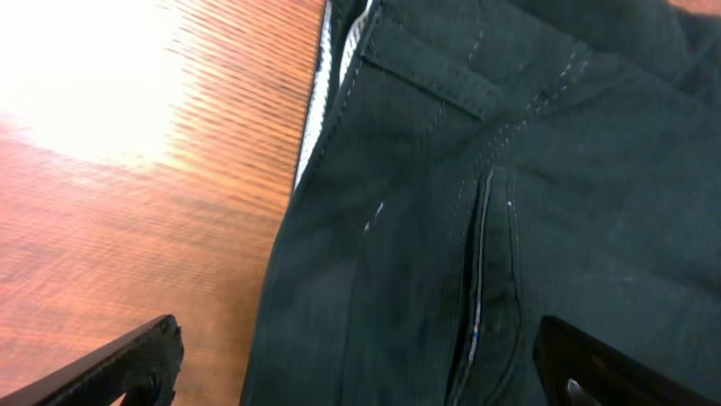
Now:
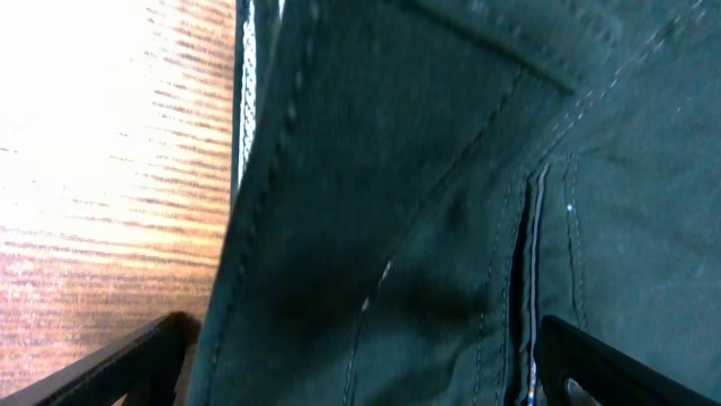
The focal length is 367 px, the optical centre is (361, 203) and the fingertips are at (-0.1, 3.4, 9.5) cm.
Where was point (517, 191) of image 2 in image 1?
[470, 185]
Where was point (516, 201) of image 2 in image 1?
[469, 191]
